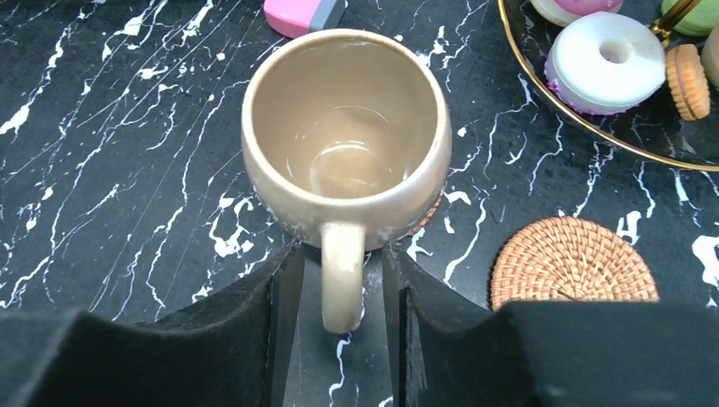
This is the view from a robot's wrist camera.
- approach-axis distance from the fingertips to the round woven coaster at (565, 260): 3.3 centimeters.
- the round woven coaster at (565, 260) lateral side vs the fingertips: Right.
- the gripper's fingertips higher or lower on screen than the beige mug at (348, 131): Lower.
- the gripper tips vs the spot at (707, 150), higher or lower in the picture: Lower.
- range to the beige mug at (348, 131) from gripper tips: 8.4 centimeters.
